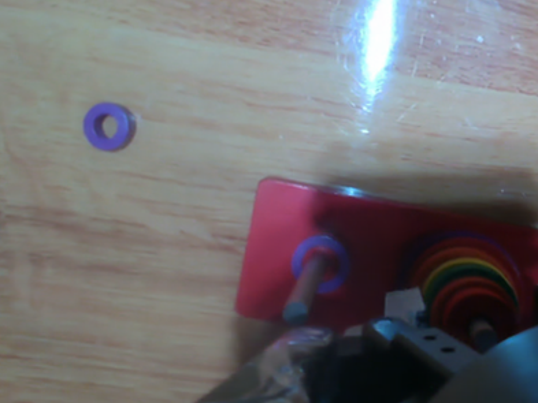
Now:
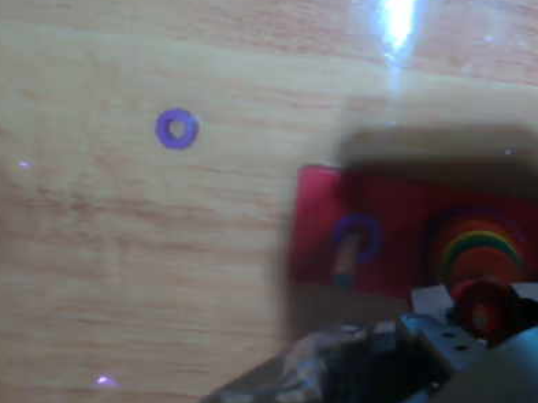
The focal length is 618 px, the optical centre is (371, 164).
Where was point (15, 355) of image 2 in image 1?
out of view
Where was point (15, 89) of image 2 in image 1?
out of view
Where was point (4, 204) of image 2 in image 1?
out of view
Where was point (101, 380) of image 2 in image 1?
out of view
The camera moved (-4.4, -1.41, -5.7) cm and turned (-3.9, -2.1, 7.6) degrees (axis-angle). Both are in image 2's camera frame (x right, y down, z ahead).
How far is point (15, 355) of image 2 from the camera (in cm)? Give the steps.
In image 1: out of view, so can't triangulate
Depth by eye ≈ 34.4 cm
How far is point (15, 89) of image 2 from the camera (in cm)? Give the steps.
In image 1: out of view, so can't triangulate
Depth by eye ≈ 32.1 cm
